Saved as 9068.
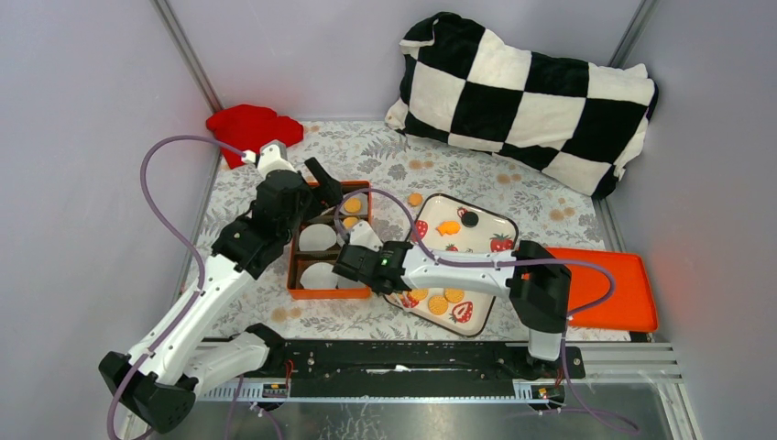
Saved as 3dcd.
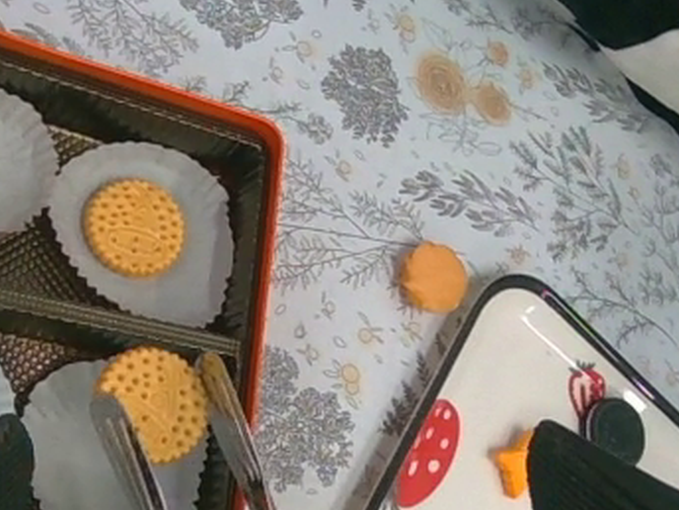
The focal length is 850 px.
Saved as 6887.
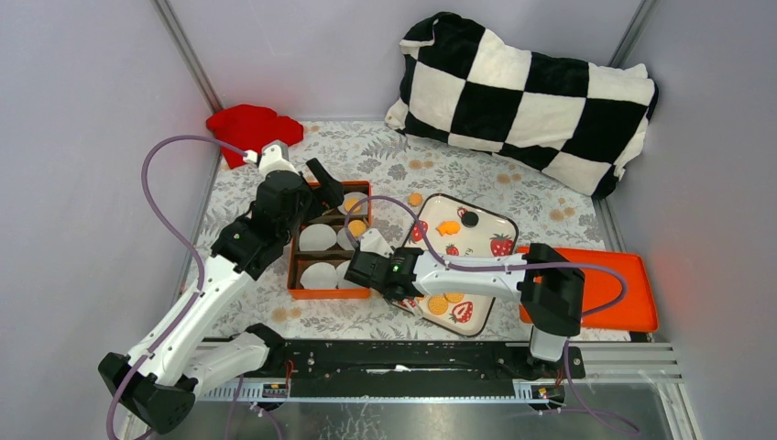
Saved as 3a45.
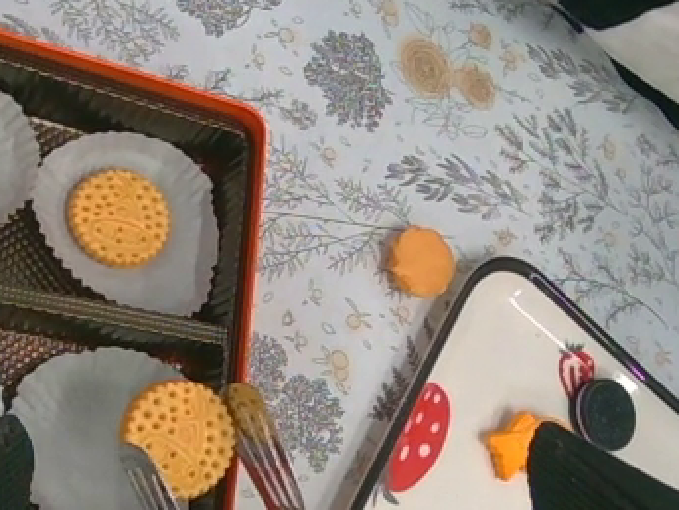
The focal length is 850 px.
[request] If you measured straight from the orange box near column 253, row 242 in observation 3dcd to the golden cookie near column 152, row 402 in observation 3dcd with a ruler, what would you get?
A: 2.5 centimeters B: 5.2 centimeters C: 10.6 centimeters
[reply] C: 10.6 centimeters
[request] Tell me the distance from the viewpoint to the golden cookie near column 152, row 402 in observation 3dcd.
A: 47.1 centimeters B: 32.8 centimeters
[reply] B: 32.8 centimeters
